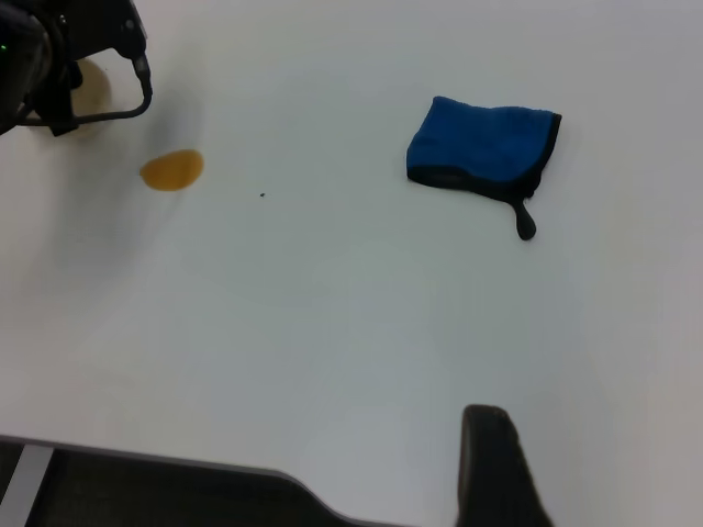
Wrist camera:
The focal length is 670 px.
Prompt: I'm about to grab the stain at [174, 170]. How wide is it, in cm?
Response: Around 5.6 cm.

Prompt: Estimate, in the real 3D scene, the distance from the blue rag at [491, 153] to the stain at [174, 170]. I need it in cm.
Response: Around 29.1 cm.

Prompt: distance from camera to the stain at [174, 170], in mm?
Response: Around 625 mm.

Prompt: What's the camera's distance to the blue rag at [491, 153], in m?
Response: Around 0.593 m.

